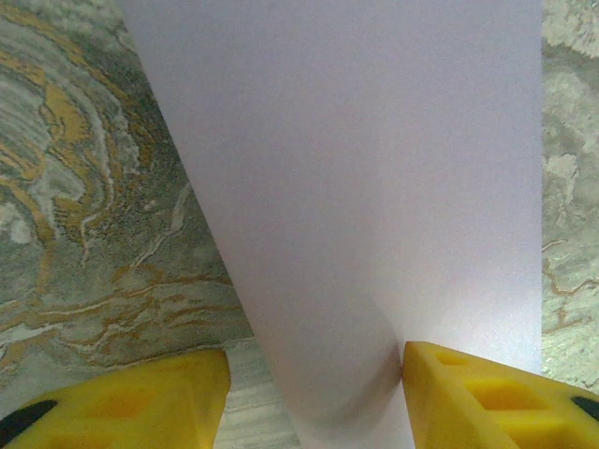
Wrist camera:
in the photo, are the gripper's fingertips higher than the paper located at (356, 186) no
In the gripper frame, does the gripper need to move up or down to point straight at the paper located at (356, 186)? up
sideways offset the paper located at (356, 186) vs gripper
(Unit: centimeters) 1.0 centimeters to the right
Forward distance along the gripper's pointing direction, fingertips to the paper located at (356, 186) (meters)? about 0.011 meters
